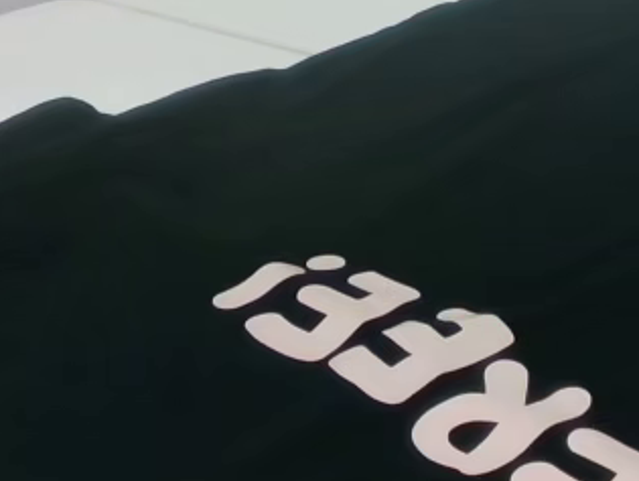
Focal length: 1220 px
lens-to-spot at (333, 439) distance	342 mm.
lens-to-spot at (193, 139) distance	548 mm.
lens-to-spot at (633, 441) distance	326 mm.
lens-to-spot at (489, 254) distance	426 mm.
